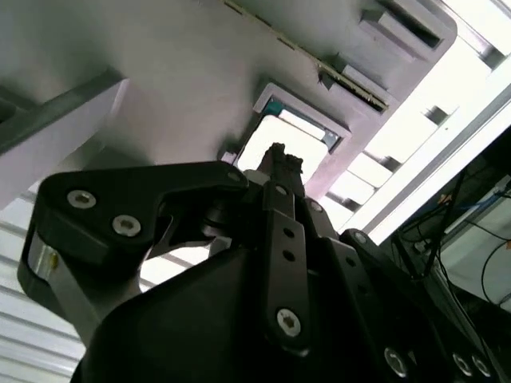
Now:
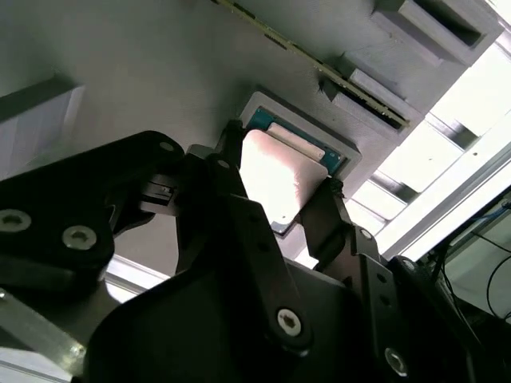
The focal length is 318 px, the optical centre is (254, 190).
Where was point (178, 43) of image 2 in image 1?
[208, 46]
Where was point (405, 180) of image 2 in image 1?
[390, 154]
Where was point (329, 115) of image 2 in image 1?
[327, 102]
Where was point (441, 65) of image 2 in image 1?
[414, 62]
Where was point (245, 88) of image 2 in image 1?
[260, 81]
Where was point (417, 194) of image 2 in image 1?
[401, 164]
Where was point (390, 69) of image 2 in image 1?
[375, 65]
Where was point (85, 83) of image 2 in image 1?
[132, 78]
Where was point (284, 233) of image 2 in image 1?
hidden
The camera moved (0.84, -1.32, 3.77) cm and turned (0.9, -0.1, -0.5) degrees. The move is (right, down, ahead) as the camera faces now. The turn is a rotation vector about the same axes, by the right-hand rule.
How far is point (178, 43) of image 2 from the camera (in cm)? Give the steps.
Same point in image 1: (208, 46)
Lens distortion: small
With the camera's turn undone = (208, 46) rotated by (-0.9, 0.1, 0.5) degrees = (210, 52)
Disparity in x = 210 - 178 = 32 px
Pixels from centre = 210 - 254 = -44 px
Depth = (focal length · move right - pixels from centre · move ahead) / disparity = (318 · 0.84 - (-44) · 3.77) / 32 = (267.12 - (-165.88)) / 32 = 433 / 32 = 13.5 cm
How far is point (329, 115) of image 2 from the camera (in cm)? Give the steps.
Same point in image 1: (327, 102)
Lens distortion: small
With the camera's turn undone = (327, 102) rotated by (-0.9, 0.1, 0.5) degrees = (328, 108)
Disparity in y = 108 - 115 = -7 px, too small to triangulate
Depth ≈ 14.7 cm
